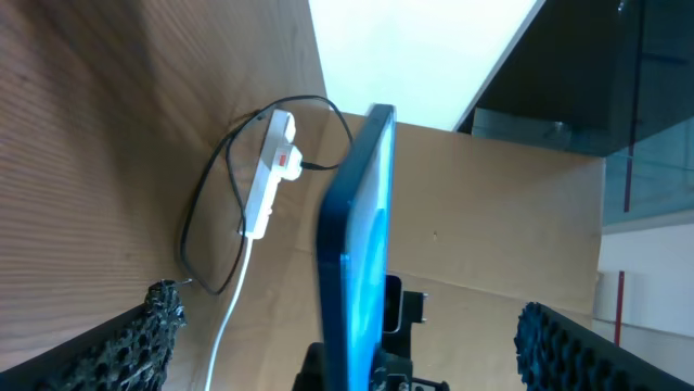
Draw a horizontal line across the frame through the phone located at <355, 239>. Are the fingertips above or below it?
below
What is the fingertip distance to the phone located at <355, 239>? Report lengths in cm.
2.4
